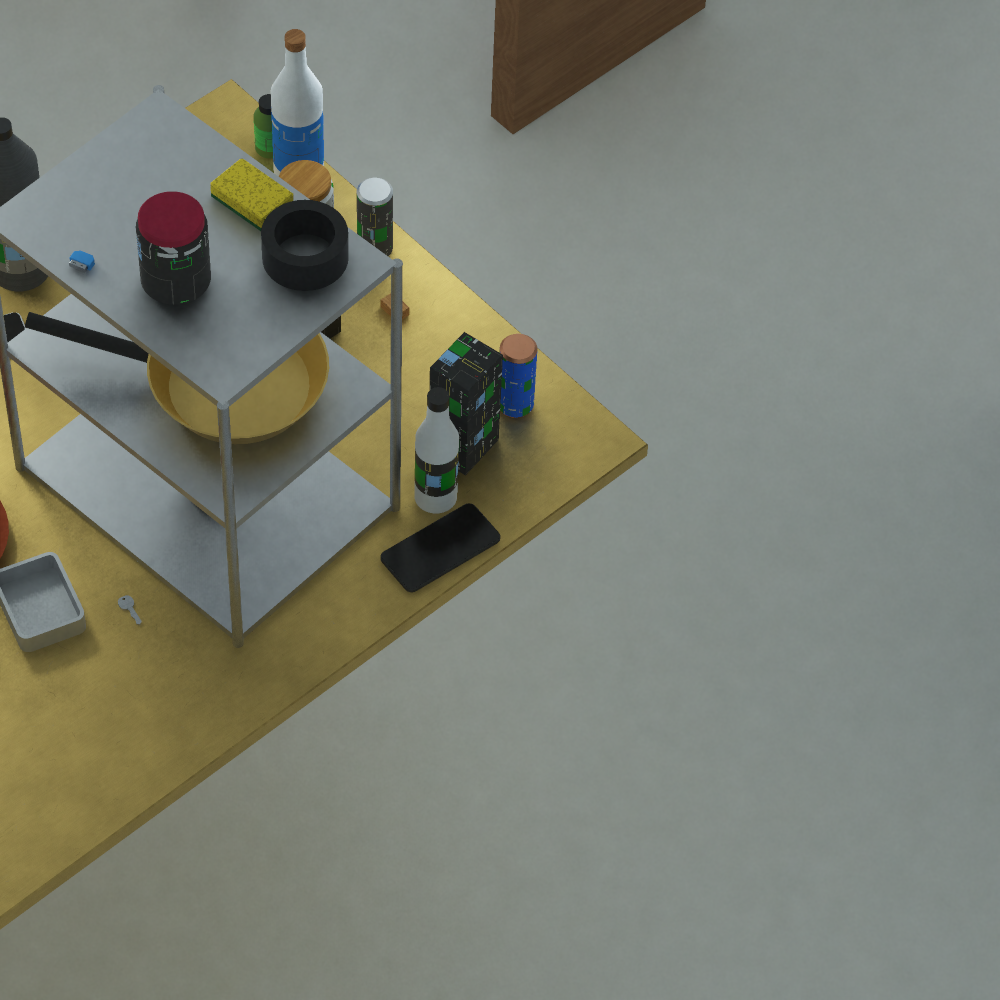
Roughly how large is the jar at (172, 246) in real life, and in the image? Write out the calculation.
Real span ≈ 14.1 cm
Endpoints: (169, 192), (177, 303)
Apparent span = sqrt((177 - 169)^2 + (303 - 192)^2) = 111 px
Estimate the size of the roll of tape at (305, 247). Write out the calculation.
Real span ≈ 11.9 cm
Endpoints: (305, 200), (305, 290)
Apparent span = 290 - 200 = 90 px
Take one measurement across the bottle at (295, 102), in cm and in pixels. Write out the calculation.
Real span ≈ 7.4 cm
Endpoints: (271, 103), (322, 102)
Apparent span = sqrt((322 - 271)^2 + (103 - 102)^2) = 51 px
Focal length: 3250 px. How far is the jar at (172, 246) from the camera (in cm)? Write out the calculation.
Depth = focal length * real span / apparent span = 3250 * 14.1 / 111 = 412.8 cm
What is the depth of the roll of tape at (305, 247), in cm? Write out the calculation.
Depth = focal length * real span / apparent span = 3250 * 11.9 / 90 = 429.7 cm
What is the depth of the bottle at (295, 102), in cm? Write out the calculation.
Depth = focal length * real span / apparent span = 3250 * 7.4 / 51 = 471.6 cm
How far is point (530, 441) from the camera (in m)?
4.617
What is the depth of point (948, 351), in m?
5.882
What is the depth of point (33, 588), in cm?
444.2
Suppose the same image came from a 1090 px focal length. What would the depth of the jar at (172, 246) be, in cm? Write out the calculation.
Depth = focal length * real span / apparent span = 1090 * 14.1 / 111 = 138.5 cm
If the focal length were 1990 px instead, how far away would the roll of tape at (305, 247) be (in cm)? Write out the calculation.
Depth = focal length * real span / apparent span = 1990 * 11.9 / 90 = 263.1 cm
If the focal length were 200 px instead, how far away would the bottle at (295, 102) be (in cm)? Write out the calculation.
Depth = focal length * real span / apparent span = 200 * 7.4 / 51 = 29.0 cm
